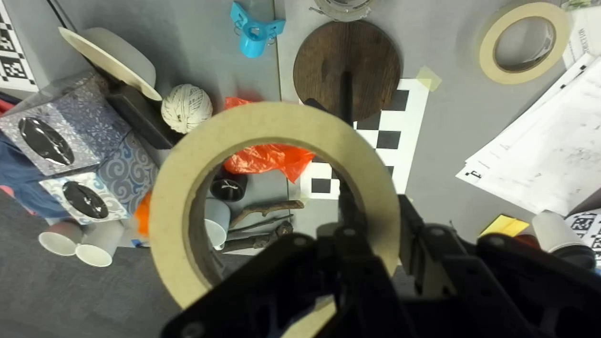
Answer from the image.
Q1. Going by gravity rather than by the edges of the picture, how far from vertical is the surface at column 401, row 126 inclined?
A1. 89 degrees

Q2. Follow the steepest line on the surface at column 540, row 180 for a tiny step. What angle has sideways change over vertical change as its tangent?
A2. 88 degrees

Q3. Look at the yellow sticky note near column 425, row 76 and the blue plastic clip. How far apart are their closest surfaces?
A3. 8.9 inches

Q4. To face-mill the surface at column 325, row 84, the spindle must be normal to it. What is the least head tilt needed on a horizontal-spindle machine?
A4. 88 degrees

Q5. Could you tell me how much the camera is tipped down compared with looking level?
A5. 51 degrees

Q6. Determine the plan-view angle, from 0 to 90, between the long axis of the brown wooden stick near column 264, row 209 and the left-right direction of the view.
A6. 24 degrees

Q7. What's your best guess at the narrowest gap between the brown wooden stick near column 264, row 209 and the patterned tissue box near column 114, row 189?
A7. 7.4 inches

